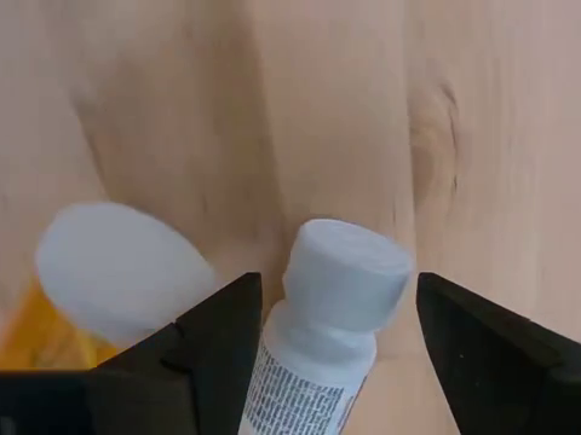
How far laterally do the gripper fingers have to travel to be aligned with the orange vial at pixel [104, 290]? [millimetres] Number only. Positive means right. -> -58
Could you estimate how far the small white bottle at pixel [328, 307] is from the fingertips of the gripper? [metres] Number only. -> 0.011
